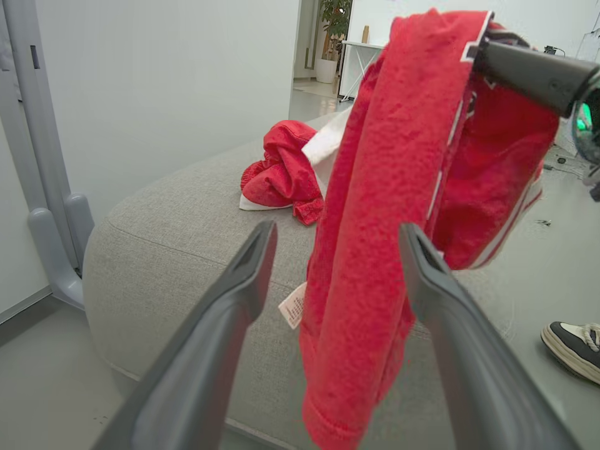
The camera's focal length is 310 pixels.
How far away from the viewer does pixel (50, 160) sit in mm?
554
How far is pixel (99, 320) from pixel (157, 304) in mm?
120
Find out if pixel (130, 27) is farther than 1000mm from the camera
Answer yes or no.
No.
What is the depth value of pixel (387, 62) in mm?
153
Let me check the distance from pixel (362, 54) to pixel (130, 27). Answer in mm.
3760
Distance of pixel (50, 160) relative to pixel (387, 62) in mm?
626
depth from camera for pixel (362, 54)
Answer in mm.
3715
